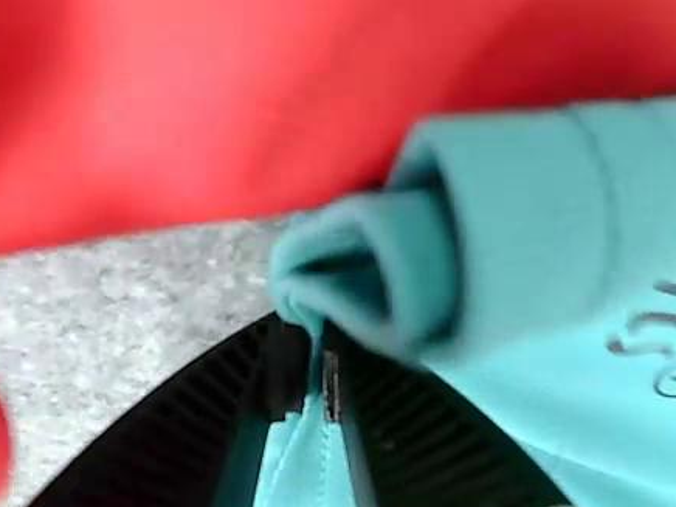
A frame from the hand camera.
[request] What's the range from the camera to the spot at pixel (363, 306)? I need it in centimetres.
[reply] About 12.1 cm.
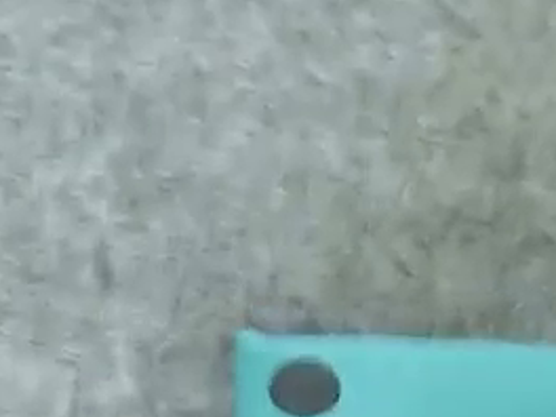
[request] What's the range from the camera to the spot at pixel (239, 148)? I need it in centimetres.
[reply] About 16.7 cm.
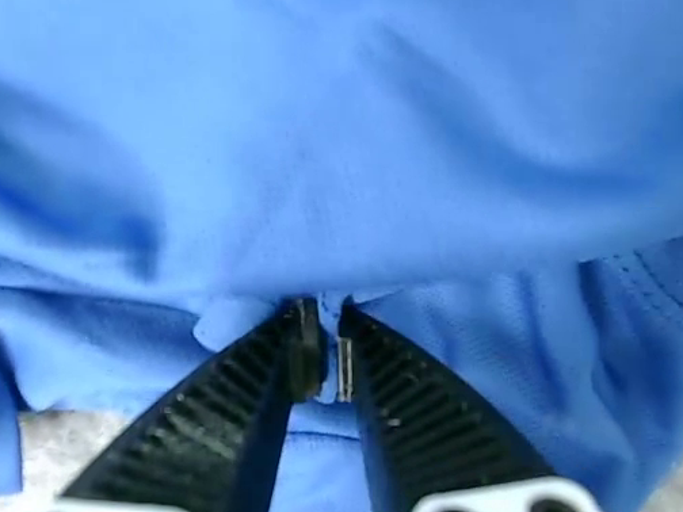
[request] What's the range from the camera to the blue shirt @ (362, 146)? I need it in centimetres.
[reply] About 10.8 cm.
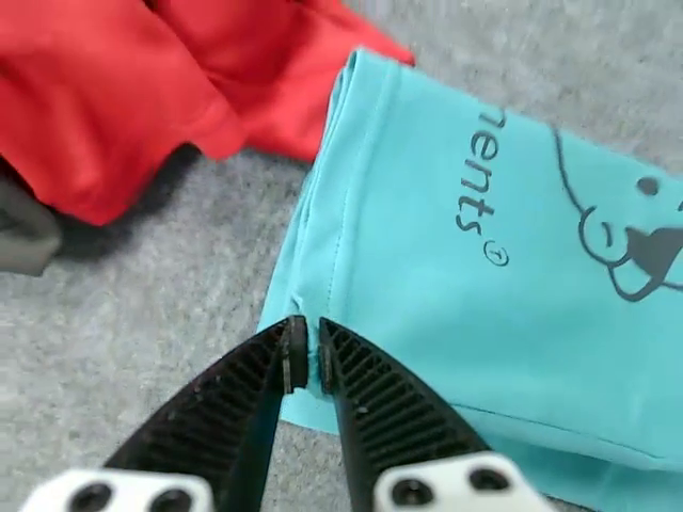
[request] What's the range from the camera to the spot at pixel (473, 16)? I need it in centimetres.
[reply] About 21.9 cm.
